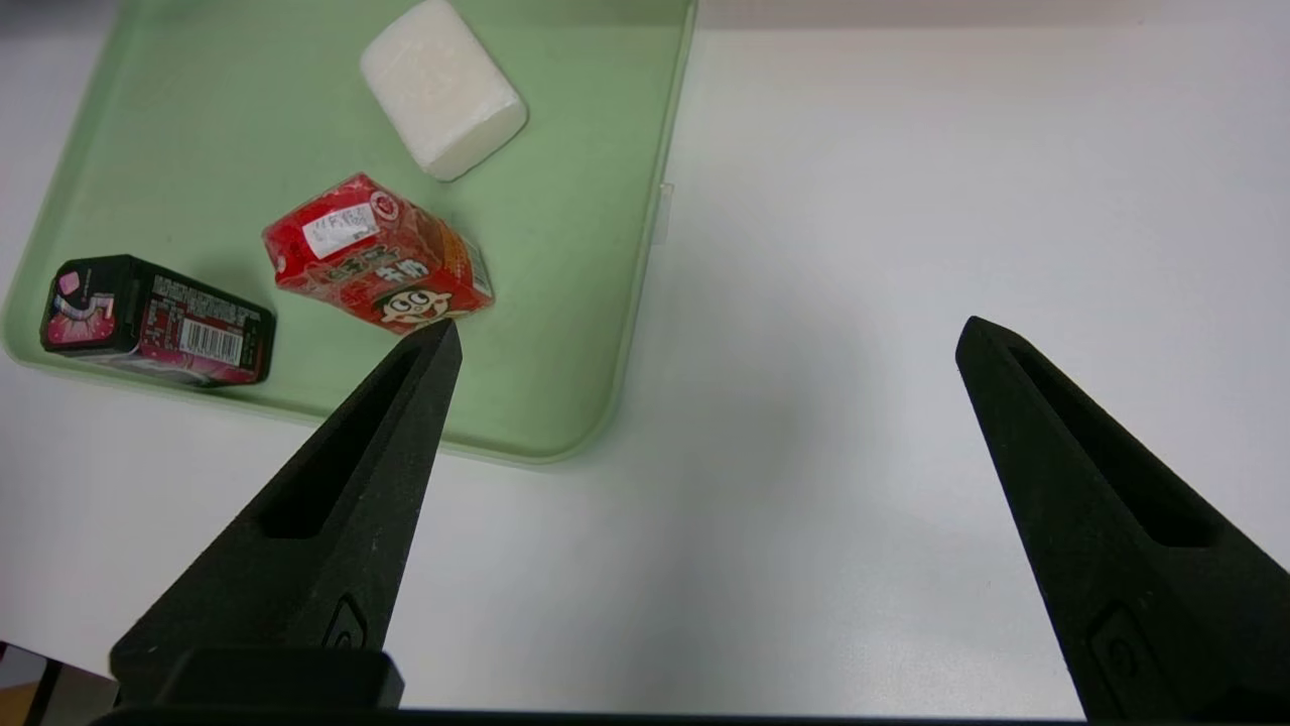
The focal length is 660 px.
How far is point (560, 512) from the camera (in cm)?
28.7
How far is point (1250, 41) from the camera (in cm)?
26.6
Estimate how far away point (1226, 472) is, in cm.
23.3
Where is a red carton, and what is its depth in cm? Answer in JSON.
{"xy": [369, 255], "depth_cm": 24.1}
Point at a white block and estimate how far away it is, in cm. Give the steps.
Pixel: (445, 94)
Opposite edges: (393, 123), (488, 54)
Apparent size = sqrt((488 - 393)**2 + (123 - 54)**2) = 117 px
Real size ~ 5.8 cm
Depth = focal length * real size / apparent size = 660 * 5.8 / 117 = 32.7 cm
